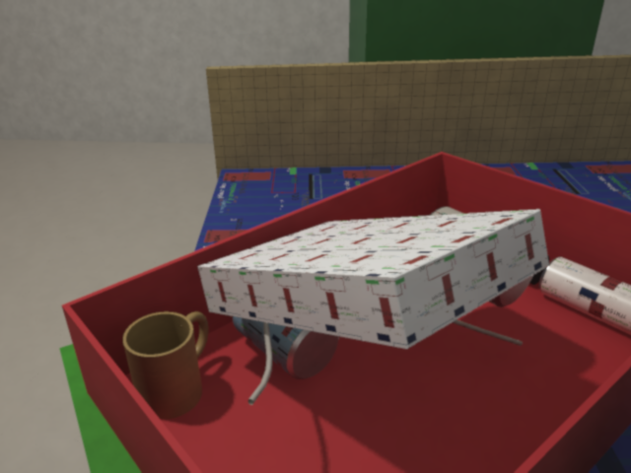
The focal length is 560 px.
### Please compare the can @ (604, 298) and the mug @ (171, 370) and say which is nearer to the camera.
mug

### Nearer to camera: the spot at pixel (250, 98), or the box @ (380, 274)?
box @ (380, 274)

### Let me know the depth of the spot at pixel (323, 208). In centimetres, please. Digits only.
74.2

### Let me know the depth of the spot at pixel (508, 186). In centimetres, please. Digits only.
81.0

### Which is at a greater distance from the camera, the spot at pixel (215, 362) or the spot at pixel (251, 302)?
spot at pixel (215, 362)

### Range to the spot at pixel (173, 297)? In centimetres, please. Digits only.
62.6

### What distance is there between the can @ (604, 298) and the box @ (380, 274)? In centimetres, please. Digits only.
41.4

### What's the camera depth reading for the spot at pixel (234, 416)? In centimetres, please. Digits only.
57.1

